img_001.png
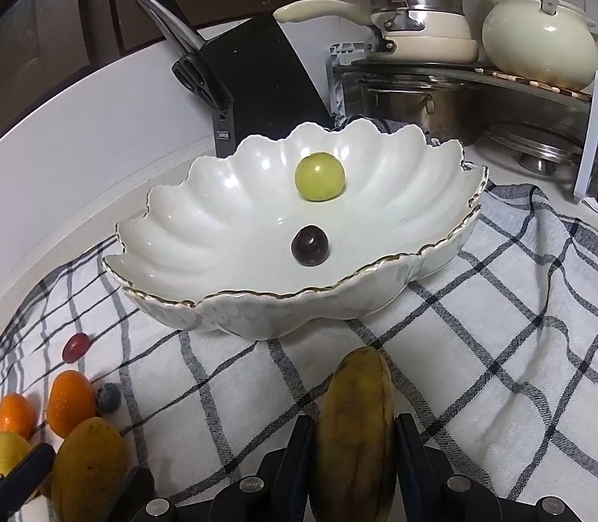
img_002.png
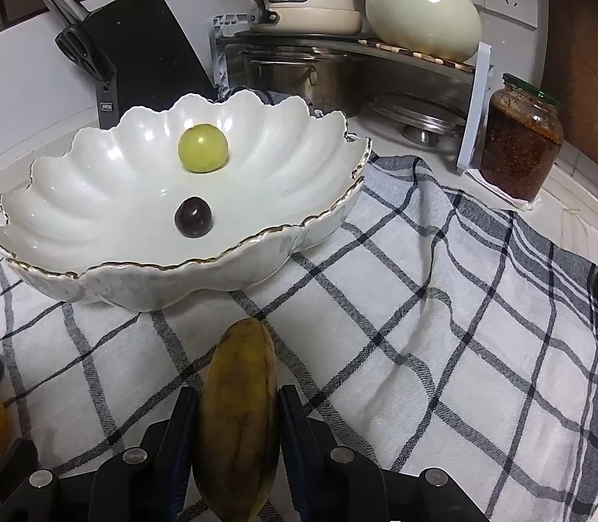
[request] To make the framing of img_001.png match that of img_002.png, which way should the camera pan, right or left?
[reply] Right.
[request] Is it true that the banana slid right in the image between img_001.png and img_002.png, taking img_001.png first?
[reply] No.
